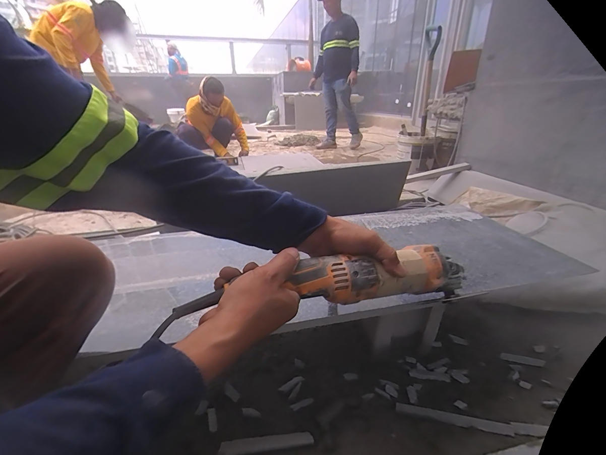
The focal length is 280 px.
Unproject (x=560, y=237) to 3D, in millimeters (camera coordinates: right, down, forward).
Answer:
(786, 30, 858)

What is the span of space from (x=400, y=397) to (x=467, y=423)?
4.38 inches

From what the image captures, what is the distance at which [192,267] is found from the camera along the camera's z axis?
59.0cm

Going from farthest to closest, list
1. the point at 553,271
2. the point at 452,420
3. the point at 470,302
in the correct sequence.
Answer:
the point at 470,302 > the point at 553,271 > the point at 452,420

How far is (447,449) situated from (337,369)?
0.219 meters

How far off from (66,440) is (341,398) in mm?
456

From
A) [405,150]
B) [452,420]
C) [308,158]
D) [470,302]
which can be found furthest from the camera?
[308,158]

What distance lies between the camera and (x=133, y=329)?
1.416 ft

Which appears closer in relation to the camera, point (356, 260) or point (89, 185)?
point (89, 185)

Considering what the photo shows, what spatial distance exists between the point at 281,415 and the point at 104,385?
1.246 feet

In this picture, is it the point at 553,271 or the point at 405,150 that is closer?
the point at 553,271

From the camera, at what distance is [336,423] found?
0.487m

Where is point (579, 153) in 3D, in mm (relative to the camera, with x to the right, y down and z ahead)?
(1017, -272, 1037)

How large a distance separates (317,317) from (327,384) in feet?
0.664

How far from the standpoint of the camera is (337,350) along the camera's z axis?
0.630 m

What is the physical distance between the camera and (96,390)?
205 mm

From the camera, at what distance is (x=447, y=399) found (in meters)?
0.523

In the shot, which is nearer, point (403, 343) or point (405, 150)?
point (403, 343)

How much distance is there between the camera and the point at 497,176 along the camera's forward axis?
1.328m

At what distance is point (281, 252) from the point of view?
13.54 inches

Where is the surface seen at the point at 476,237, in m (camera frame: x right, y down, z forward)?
(0.422, 0.024, 0.686)

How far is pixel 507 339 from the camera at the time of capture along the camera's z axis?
2.181 feet

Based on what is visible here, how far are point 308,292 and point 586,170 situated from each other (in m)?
1.265
